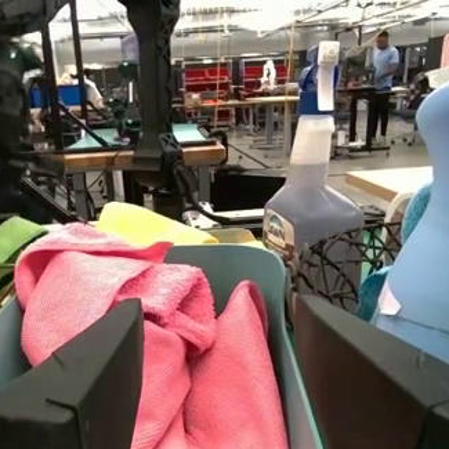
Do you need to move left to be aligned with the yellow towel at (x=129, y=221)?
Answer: yep
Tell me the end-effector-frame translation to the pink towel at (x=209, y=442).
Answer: 1.2 cm right, 15.5 cm down, 12.5 cm forward
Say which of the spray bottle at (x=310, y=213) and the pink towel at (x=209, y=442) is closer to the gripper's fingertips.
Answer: the pink towel
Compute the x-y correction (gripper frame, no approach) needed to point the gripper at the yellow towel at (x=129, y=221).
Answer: 6.1 cm left, 9.6 cm down
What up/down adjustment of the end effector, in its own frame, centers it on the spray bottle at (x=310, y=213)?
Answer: 6.4 cm down
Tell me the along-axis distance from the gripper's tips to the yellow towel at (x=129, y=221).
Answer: 40.6 cm
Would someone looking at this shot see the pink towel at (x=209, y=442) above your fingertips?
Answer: nope
